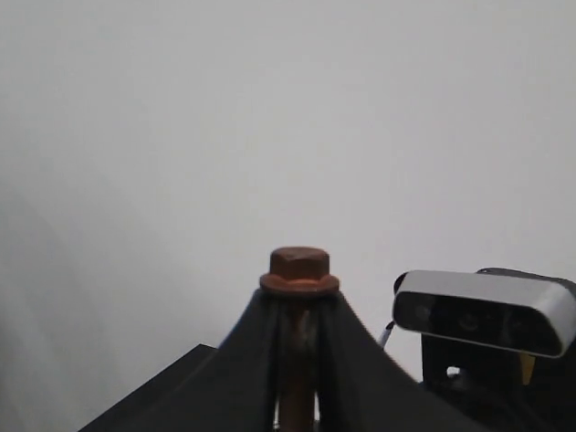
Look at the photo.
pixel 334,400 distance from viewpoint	8.7 centimetres
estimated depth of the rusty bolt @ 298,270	11.2 centimetres
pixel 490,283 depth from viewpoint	20.4 centimetres
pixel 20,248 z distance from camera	92.3 centimetres
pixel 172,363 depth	84.7 centimetres
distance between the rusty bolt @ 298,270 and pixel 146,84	69.9 centimetres
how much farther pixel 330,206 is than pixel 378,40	8.8 centimetres
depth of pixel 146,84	73.0 centimetres
